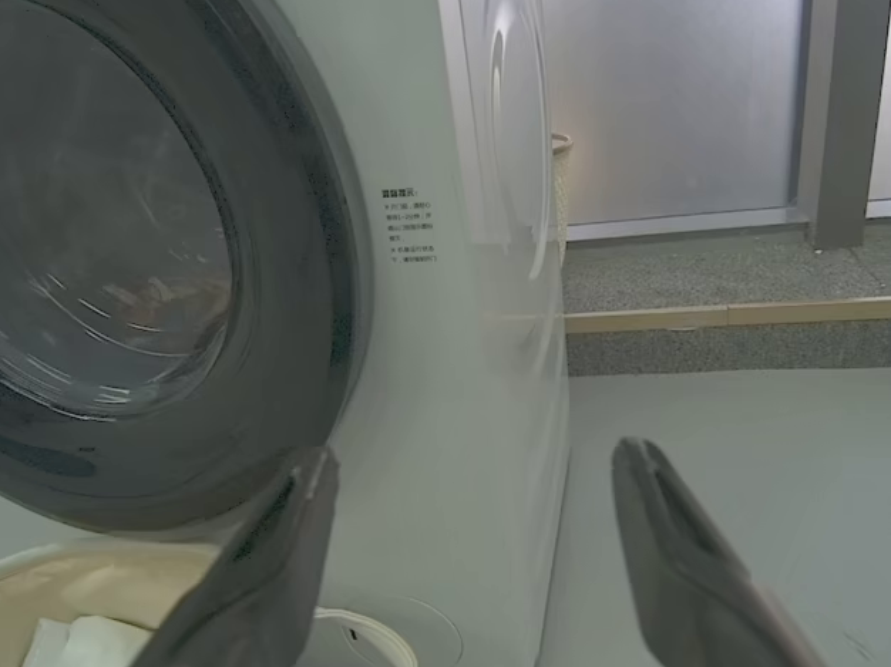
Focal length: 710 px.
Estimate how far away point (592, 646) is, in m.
0.715
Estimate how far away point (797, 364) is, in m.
1.148
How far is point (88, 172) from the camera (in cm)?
54.4
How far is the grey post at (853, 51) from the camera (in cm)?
109.2
